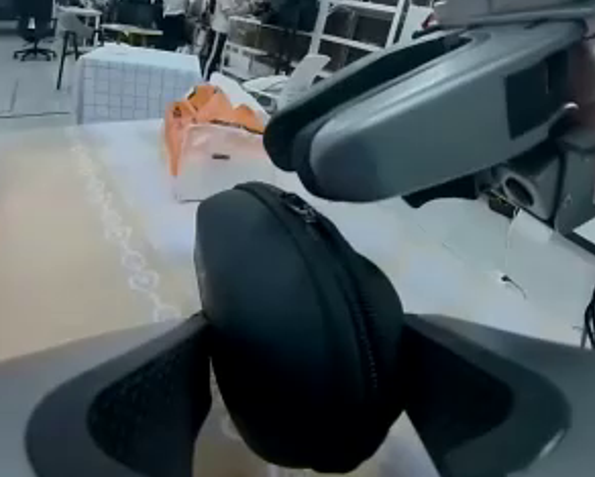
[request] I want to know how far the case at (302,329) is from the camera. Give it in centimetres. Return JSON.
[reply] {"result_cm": 9.9}
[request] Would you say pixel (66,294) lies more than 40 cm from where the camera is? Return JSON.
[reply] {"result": false}
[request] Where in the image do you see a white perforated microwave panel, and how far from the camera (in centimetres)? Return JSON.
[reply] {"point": null, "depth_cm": null}
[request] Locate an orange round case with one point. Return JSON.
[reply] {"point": null}
